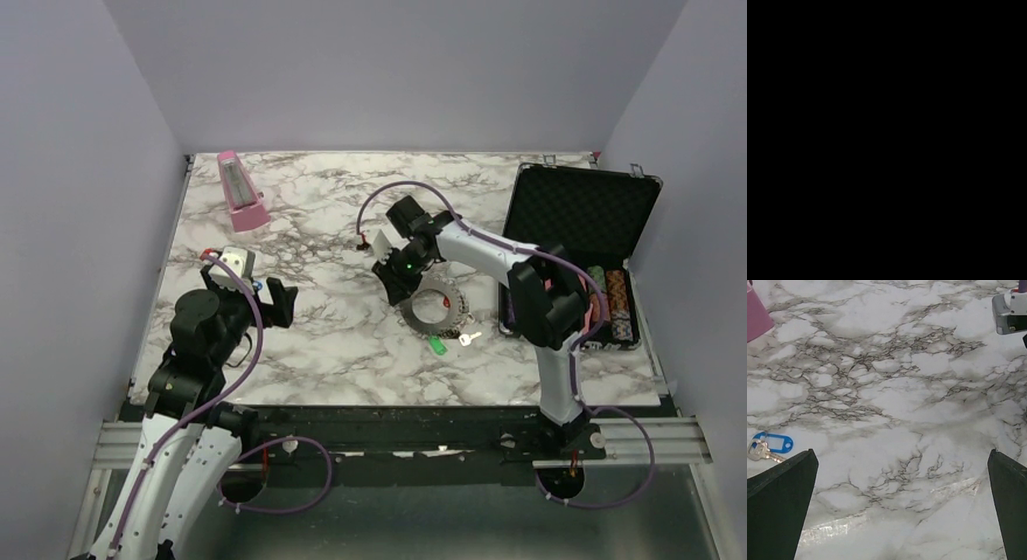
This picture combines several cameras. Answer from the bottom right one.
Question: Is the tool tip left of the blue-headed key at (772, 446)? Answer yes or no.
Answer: no

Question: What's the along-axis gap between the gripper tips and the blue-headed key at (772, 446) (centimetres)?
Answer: 13.3 cm

